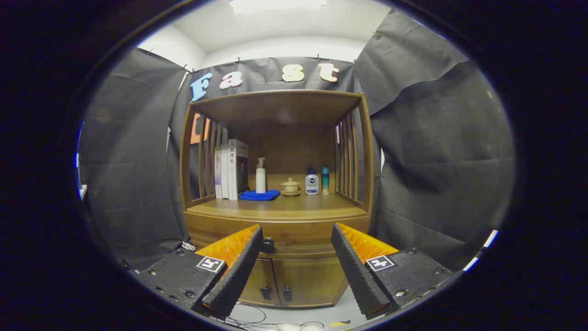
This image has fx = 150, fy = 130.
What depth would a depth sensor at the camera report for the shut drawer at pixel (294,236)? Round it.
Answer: 35 cm.
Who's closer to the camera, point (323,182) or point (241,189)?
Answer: Point (241,189).
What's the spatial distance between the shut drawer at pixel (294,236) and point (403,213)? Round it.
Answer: 81 cm.
